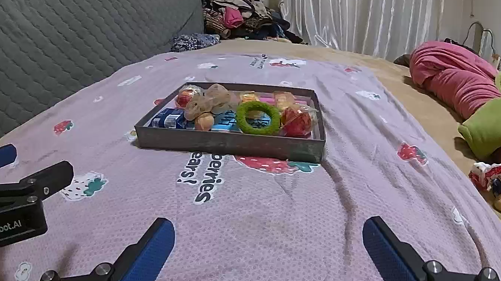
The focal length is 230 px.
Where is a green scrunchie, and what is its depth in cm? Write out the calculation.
Location: (246, 107)
Edges: (235, 117), (279, 118)
Apparent span = √((279 − 235)² + (118 − 117)²) = 44 px
Physical span ≈ 7.0 cm
Distance = focal length × physical span ÷ apparent span = 230 × 7.0 ÷ 44 = 36.6 cm
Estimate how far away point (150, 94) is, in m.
0.504
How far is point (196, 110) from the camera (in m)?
0.363
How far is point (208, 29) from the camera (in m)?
1.627
